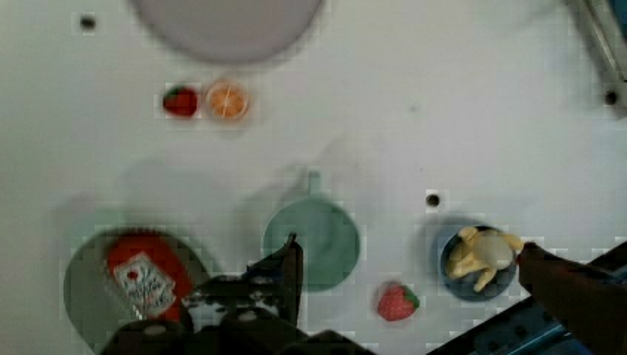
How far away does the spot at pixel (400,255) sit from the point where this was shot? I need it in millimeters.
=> The camera is 577 millimeters from the spot at pixel (400,255).
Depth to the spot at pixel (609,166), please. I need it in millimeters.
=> Depth: 566 millimeters.
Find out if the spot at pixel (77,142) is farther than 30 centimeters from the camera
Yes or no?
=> Yes
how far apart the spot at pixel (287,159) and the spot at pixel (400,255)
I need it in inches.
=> Somewhere around 7.5 inches.
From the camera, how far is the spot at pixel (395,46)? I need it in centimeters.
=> Maybe 58.6 centimeters.
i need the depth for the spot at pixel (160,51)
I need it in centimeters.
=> That's 53.2 centimeters.
